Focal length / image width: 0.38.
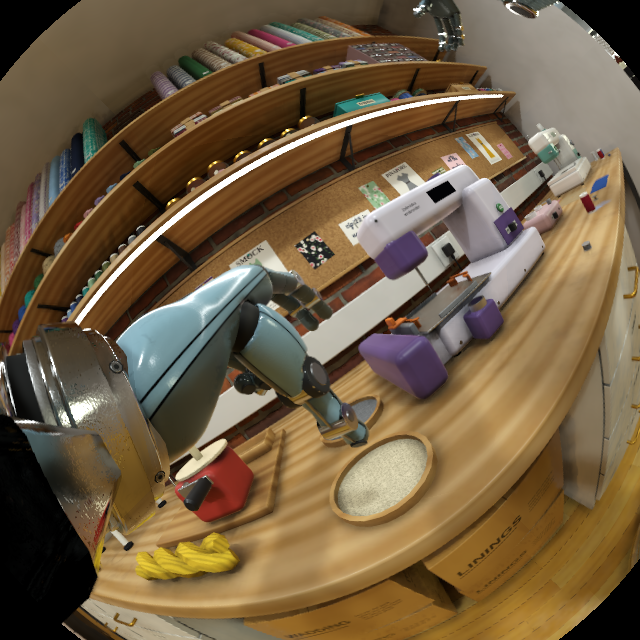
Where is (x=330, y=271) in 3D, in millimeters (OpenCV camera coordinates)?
(32, -147, 717)

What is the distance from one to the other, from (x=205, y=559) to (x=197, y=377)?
286 millimetres

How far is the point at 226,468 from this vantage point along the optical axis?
304 millimetres

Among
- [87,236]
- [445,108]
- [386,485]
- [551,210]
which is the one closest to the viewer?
[386,485]

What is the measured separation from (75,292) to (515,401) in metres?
1.330

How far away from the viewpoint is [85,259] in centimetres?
57.6

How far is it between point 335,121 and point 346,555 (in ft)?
2.860

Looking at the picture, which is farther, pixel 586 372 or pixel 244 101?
pixel 244 101

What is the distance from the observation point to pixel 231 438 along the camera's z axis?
692mm

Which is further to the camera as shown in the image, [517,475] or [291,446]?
[291,446]

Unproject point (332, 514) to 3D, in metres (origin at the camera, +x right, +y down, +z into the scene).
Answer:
(0.014, 0.213, 0.203)

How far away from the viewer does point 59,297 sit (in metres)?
0.564

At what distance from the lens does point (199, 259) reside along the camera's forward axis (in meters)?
0.710

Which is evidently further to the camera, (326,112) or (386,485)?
(326,112)

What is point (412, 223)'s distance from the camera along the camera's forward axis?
0.400 m

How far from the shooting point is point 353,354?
2.393 feet

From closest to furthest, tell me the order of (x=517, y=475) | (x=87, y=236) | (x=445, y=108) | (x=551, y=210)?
(x=517, y=475) < (x=551, y=210) < (x=87, y=236) < (x=445, y=108)

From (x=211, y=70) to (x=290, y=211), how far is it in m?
0.867

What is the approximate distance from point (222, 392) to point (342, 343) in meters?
0.407

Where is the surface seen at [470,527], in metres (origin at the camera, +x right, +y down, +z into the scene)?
(0.259, 0.357, 0.244)

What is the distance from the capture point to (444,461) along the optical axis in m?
0.183

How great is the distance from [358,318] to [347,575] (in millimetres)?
618

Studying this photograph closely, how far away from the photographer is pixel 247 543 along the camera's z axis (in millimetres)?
206
